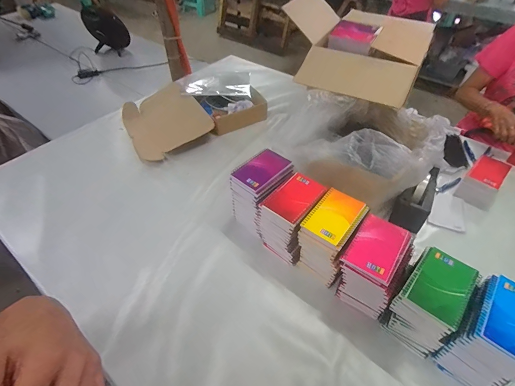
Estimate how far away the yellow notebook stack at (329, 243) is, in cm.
67.2
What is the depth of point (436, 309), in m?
0.519
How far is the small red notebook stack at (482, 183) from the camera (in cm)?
85.9
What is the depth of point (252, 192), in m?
0.709
